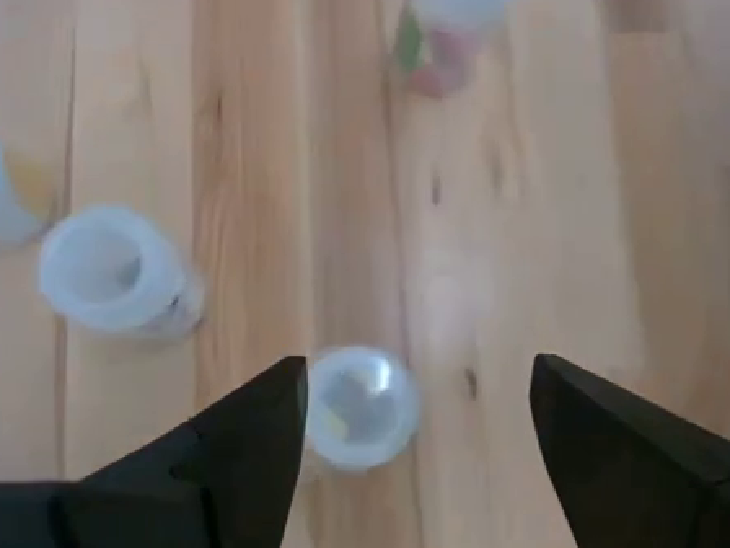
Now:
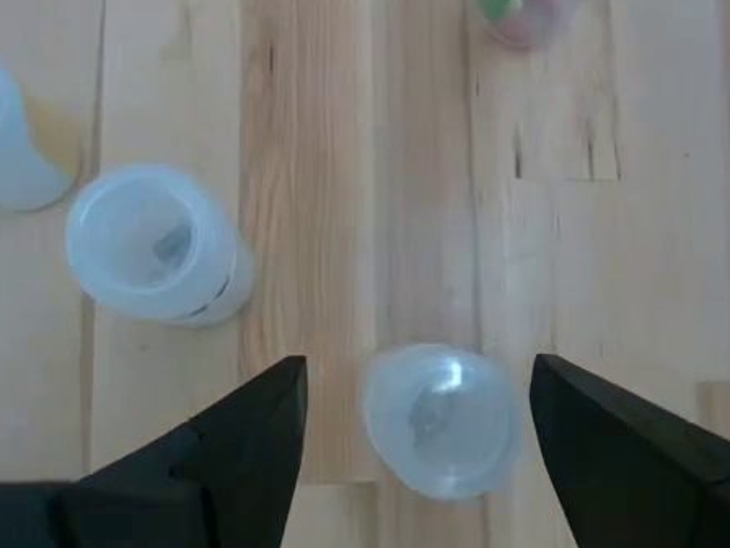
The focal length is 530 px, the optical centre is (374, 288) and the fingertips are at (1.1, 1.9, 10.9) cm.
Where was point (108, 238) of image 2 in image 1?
[76, 267]
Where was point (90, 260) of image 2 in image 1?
[60, 285]
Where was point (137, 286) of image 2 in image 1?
[101, 305]
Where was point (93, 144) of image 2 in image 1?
[65, 190]
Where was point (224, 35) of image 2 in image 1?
[177, 93]
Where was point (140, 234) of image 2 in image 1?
[103, 263]
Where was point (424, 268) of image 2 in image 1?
[356, 284]
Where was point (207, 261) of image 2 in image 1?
[155, 285]
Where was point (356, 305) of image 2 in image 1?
[297, 319]
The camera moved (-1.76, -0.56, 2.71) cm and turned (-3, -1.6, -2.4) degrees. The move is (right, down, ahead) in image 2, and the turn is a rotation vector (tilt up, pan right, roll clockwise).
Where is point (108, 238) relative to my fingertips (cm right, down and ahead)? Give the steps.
Match in image 1: (76, 267)
Lens distortion: small, but there's too little parallax to triangulate reliably
Depth by eye: about 10.8 cm
Right of the camera = (x - centre x) * depth / focal length = (108 - 374) * 10.8 / 530 = -5.4 cm
Down from the camera = (y - centre y) * depth / focal length = (238 - 288) * 10.8 / 530 = -1.0 cm
From the fingertips = (right, down, depth) - fingertips = (-5.4, -1.0, 10.8) - (1.1, 1.9, 10.9) = (-6.5, -2.9, -0.1) cm
Between the fingers? no
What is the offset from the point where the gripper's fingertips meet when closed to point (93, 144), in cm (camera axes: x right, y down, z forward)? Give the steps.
Match in image 1: (65, 190)
Lens distortion: small
Without the rotation = (65, 190) rotated by (3, 1.6, 2.4) degrees = (86, 150)
Shift in x = 86 - 93 = -7 px, too small to triangulate
Depth by eye: about 16.9 cm
Right of the camera: about -9.1 cm
Down from the camera: about -4.7 cm
From the fingertips = (right, down, depth) - fingertips = (-9.1, -4.7, 16.9) - (1.1, 1.9, 10.9) = (-10.2, -6.6, 6.0) cm
Between the fingers? no
